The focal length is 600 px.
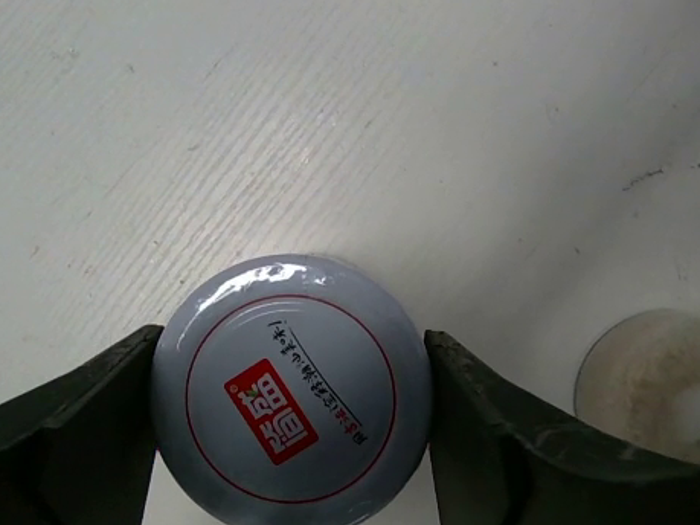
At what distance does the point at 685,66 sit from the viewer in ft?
0.719

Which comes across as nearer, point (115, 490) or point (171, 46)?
point (115, 490)

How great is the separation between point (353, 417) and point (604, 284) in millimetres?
135

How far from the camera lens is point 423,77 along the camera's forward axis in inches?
8.61

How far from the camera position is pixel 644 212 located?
0.720 feet

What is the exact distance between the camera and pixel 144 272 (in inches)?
8.61

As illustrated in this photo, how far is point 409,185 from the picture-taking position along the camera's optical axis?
0.718ft

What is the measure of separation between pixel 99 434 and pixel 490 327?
0.502 ft

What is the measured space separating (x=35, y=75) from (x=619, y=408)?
0.236 meters

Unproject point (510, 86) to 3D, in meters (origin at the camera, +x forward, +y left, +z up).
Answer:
(0.219, -0.057, 0.063)

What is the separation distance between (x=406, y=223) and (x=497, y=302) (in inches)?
1.72

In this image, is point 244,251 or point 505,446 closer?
point 505,446

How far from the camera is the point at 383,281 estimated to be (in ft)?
0.719

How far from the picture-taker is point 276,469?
12.2cm

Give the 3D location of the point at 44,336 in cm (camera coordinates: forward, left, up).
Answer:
(21.9, 11.5, -2.8)

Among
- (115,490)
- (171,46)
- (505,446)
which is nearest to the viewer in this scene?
(505,446)

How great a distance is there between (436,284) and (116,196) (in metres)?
0.123

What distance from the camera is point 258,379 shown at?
0.123m

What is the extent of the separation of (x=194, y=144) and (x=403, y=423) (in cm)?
14.0

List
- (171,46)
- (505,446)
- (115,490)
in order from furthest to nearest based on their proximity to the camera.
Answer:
(171,46) > (115,490) > (505,446)

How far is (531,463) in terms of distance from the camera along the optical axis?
0.073 m

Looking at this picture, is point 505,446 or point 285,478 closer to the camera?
point 505,446

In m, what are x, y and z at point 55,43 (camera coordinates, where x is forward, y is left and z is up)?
(0.218, 0.110, 0.082)
